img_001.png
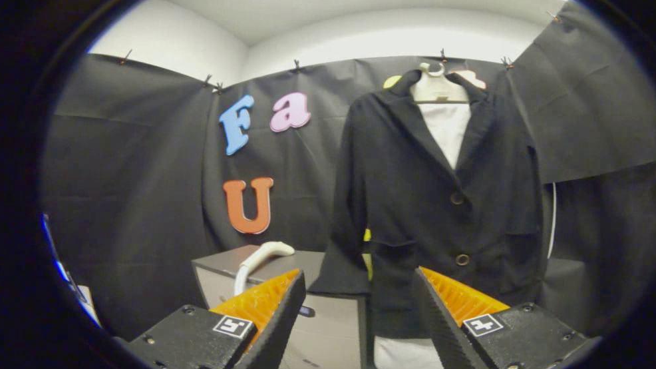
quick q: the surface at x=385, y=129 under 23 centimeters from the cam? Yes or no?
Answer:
No.
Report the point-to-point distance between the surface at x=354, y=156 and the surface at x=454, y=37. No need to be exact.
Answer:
The distance is about 120 centimeters.
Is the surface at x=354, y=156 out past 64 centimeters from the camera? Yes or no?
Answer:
No.
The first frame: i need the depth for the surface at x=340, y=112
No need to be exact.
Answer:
Close to 91 centimeters.
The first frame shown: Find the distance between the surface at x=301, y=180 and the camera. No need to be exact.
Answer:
Roughly 94 centimeters.
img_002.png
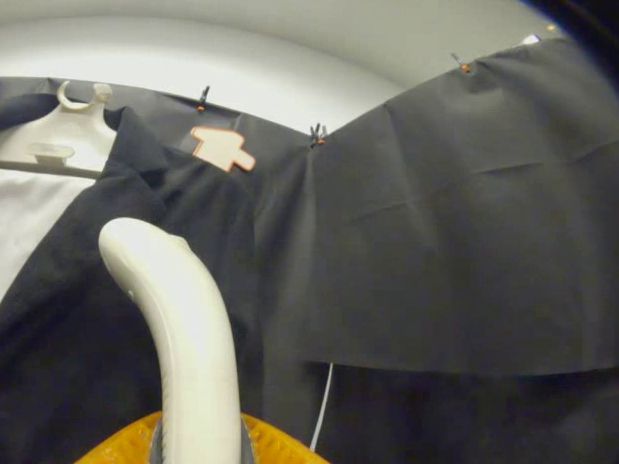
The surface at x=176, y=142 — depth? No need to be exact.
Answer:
Estimated at 77 centimeters.
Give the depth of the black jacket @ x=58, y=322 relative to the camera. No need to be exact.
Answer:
Close to 15 centimeters.
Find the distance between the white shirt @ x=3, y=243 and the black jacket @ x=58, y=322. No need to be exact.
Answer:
~9 centimeters
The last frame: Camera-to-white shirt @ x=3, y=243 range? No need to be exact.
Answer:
Around 16 centimeters.
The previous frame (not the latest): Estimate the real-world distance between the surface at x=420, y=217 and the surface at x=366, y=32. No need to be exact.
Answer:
approx 135 centimeters
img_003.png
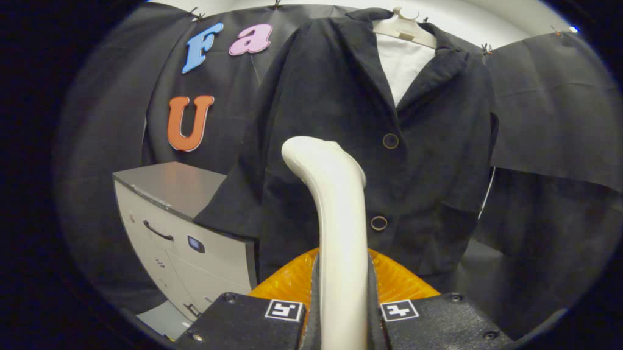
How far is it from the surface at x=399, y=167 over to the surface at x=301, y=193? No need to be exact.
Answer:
That's roughly 13 centimeters.
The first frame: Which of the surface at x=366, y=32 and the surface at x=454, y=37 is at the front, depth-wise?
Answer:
The surface at x=454, y=37 is nearer.
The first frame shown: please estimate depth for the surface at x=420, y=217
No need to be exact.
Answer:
Looks like 34 centimeters.
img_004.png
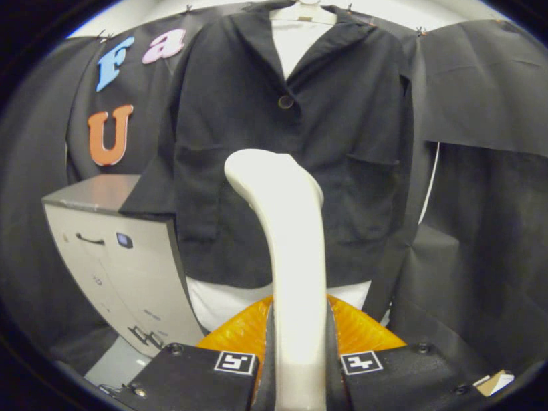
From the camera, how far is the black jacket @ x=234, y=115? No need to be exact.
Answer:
Its depth is about 28 centimeters.
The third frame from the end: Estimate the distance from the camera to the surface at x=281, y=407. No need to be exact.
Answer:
Roughly 66 centimeters.
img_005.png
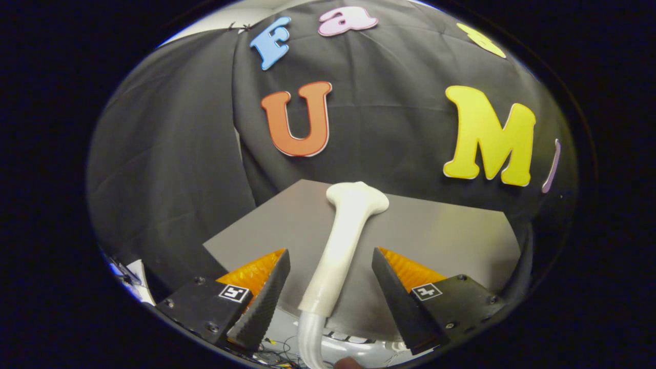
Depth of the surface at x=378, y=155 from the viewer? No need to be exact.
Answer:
About 49 centimeters.
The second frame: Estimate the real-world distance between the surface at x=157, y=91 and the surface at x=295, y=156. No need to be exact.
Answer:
About 47 centimeters, straight-line.
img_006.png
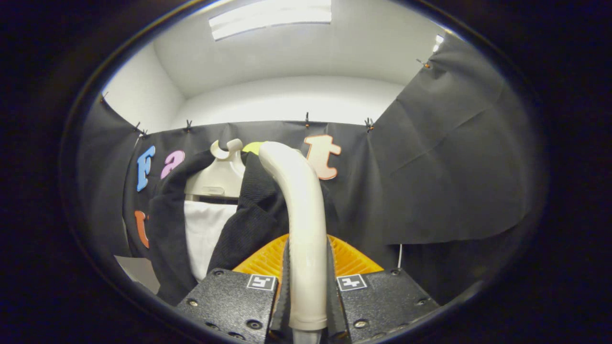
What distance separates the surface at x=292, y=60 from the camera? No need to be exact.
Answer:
Depth: 97 centimeters.
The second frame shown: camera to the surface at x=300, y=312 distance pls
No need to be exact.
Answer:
The camera is 79 centimeters from the surface at x=300, y=312.
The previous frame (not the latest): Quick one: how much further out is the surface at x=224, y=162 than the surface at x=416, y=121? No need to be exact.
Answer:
Roughly 19 centimeters farther from the camera.
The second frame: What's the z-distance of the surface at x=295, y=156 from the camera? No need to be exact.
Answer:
Maybe 98 centimeters.
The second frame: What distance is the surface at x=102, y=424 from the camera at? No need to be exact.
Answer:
14 centimeters.
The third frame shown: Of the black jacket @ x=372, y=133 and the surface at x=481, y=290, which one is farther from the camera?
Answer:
I think the surface at x=481, y=290.
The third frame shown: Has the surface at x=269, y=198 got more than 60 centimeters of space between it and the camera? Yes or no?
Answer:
No.
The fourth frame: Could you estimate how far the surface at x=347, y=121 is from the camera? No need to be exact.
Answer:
Estimated at 28 centimeters.
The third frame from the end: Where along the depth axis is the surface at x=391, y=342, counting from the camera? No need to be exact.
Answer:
About 7 centimeters from the camera.
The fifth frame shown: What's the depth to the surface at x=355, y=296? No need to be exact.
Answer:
12 centimeters, roughly.
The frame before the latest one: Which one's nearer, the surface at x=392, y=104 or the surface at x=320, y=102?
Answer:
The surface at x=392, y=104 is nearer.
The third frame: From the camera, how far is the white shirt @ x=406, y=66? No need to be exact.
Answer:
25 centimeters.
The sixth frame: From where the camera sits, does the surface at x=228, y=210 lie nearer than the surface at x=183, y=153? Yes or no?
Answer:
Yes.
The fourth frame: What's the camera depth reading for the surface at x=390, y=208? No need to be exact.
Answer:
Roughly 31 centimeters.
